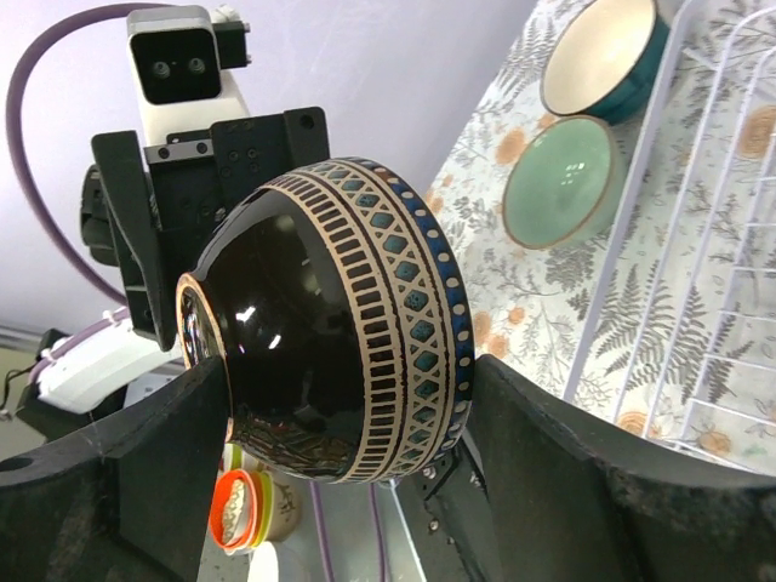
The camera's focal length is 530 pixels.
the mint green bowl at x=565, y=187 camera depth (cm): 49
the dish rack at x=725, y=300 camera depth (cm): 36
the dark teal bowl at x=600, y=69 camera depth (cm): 47
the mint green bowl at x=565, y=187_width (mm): 110
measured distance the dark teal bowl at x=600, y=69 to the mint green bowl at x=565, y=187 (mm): 109
